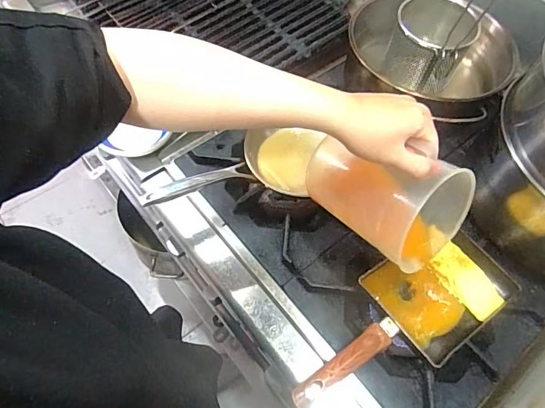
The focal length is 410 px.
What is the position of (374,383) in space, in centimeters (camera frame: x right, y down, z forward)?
(14.8, 26.0, 59.9)

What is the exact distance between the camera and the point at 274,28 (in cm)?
93.3

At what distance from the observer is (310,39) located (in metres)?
0.94

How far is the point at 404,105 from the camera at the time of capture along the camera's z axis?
0.43 meters

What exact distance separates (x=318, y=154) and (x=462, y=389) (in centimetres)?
38.8

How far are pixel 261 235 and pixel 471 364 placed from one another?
0.37 metres

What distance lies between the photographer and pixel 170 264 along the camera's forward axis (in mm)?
1197

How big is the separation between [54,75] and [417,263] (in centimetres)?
44.8

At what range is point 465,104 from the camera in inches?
27.38

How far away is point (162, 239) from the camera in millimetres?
955

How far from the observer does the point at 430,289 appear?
2.057 feet

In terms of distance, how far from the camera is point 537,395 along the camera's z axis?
0.57 meters

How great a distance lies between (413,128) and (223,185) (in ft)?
1.30

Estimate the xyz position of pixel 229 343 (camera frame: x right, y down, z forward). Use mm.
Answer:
(-130, 419, 1246)

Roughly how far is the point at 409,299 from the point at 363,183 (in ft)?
0.75

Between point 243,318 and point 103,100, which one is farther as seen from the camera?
point 243,318

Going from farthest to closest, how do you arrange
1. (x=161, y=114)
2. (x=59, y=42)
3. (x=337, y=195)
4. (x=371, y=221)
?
(x=337, y=195) → (x=371, y=221) → (x=161, y=114) → (x=59, y=42)

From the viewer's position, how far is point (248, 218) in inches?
28.06

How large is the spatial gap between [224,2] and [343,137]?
70.6cm

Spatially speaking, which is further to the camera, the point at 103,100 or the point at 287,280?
the point at 287,280

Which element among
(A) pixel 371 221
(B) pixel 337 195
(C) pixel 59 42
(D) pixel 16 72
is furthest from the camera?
(B) pixel 337 195

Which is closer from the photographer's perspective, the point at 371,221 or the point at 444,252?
the point at 371,221

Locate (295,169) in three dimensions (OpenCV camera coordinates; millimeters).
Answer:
(42, -62, 749)
